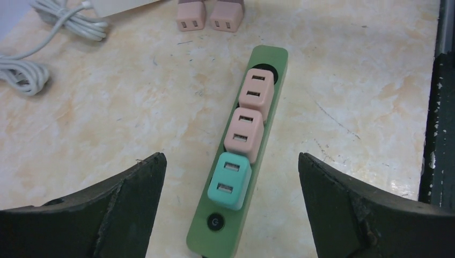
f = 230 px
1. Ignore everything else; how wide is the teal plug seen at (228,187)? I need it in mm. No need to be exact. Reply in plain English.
Width-wise, the teal plug seen at (228,187) comes in at 29 millimeters.
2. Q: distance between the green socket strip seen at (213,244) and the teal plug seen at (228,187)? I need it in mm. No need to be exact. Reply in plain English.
The teal plug seen at (228,187) lies at a distance from the green socket strip seen at (213,244) of about 64 millimeters.
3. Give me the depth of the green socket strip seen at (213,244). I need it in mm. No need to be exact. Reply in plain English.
The distance between the lens and the green socket strip seen at (213,244) is 209 millimeters.
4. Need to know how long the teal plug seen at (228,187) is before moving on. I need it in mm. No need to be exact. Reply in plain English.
Based on the photo, the length of the teal plug seen at (228,187) is estimated at 42 millimeters.
